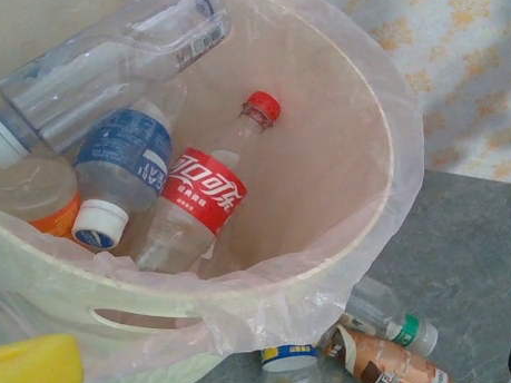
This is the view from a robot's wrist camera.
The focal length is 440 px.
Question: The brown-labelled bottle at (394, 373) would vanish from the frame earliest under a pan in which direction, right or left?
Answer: left

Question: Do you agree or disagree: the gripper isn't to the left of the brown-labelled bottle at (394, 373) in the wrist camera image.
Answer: disagree

